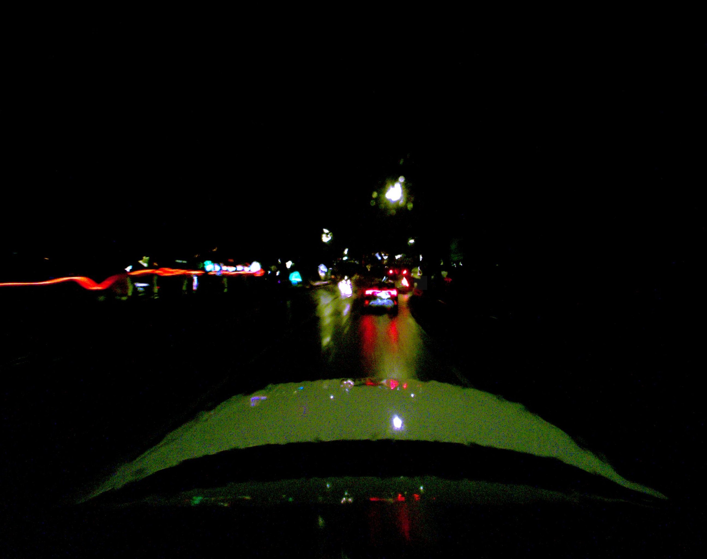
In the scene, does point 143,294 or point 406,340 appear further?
point 143,294

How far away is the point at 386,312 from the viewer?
12569mm

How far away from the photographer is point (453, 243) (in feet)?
31.3

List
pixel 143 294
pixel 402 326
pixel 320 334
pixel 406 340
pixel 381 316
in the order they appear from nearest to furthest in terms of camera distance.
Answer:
pixel 406 340 < pixel 320 334 < pixel 402 326 < pixel 381 316 < pixel 143 294

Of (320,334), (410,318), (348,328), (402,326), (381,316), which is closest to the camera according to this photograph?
(320,334)

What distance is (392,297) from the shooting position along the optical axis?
1249 centimetres

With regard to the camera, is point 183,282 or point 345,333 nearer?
point 345,333

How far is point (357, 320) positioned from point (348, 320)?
398 millimetres

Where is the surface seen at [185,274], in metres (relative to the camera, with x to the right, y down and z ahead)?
(-26.89, -0.58, 41.04)

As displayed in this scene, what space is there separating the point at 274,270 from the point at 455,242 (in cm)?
2031

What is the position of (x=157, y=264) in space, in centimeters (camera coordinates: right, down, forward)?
(-1190, -81, 1565)

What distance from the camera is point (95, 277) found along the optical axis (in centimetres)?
3281

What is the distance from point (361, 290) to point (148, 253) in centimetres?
1288

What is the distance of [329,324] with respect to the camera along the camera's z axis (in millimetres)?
9324

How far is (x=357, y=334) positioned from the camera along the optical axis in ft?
24.2

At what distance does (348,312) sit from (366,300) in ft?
3.40

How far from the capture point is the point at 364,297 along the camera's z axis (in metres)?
12.7

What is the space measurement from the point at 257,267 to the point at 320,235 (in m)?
13.3

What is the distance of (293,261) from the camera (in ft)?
127

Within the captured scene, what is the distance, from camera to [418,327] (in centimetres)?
891

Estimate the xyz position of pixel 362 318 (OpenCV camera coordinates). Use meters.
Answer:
(0.18, 1.62, 10.60)

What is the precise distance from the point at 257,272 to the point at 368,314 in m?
38.8

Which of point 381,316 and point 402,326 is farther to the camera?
point 381,316
